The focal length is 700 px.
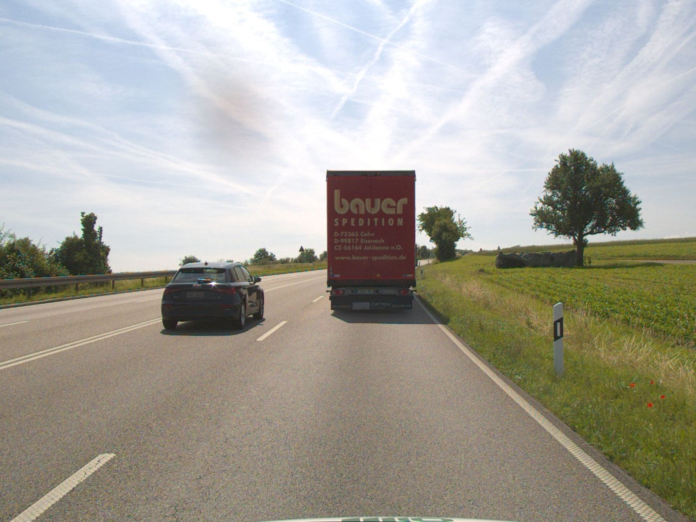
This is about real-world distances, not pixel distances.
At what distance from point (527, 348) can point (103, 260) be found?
31253mm

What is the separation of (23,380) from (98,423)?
2794mm

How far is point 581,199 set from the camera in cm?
7293

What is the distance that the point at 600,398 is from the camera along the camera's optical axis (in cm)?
753

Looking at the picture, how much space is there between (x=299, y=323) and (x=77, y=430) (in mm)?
10432

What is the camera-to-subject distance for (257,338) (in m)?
13.5

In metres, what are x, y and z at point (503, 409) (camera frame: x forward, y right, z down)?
(7.31, 1.62, 1.47)

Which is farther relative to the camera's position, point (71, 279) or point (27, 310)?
point (71, 279)

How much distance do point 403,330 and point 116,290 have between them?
21.7m

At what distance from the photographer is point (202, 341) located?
1326 cm

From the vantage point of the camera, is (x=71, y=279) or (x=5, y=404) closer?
(x=5, y=404)

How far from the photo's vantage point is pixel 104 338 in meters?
13.7

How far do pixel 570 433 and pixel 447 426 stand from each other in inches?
42.9

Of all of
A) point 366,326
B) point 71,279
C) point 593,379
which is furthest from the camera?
point 71,279

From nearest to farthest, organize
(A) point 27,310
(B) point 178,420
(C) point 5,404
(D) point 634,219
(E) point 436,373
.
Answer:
(B) point 178,420
(C) point 5,404
(E) point 436,373
(A) point 27,310
(D) point 634,219

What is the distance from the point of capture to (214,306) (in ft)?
46.2

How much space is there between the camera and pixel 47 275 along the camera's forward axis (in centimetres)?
3208

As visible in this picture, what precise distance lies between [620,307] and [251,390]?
20.0 m

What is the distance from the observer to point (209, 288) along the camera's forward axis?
14.0 m

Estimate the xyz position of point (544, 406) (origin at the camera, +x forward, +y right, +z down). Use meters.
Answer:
(7.34, 2.06, 1.46)

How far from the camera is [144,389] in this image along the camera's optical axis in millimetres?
8321

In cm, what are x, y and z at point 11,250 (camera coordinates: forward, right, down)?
(2960, -1404, -40)
